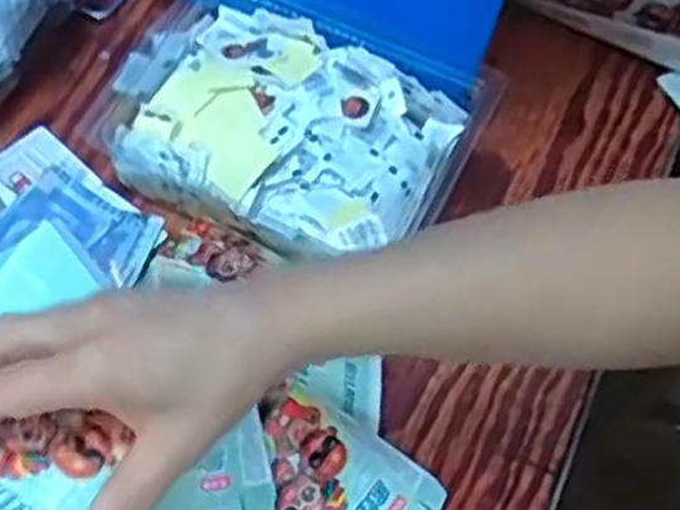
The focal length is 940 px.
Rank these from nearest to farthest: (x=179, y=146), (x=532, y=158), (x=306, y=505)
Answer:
1. (x=306, y=505)
2. (x=179, y=146)
3. (x=532, y=158)

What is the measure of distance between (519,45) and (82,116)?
0.327 m

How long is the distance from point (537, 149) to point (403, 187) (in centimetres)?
12.3

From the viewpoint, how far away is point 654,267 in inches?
14.90

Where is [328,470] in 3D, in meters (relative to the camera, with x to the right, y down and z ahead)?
(-0.006, 0.112, 0.484)

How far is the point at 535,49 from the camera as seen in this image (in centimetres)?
73.2

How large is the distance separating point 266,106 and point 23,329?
0.850 ft

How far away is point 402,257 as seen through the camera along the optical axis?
0.390m

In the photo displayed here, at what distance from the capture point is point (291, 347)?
0.387 metres

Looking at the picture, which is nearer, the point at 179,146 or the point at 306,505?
the point at 306,505

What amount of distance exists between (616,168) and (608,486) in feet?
1.657

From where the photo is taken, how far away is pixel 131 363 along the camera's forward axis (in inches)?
14.26

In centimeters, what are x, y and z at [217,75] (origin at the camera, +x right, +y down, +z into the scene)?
(-7.8, -11.3, 60.3)

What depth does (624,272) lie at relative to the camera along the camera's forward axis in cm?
38.3

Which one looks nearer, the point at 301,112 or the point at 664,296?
the point at 664,296

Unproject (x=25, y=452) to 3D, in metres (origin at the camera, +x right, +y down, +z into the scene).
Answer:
(-0.129, 0.081, 0.371)

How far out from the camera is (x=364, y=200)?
58.0 centimetres

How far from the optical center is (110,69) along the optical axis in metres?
0.654

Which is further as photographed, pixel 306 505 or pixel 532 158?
pixel 532 158

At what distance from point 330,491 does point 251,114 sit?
0.786 ft

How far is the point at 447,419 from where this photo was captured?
54.7cm

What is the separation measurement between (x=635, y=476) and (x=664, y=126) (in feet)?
1.537

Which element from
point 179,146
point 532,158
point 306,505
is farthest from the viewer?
point 532,158
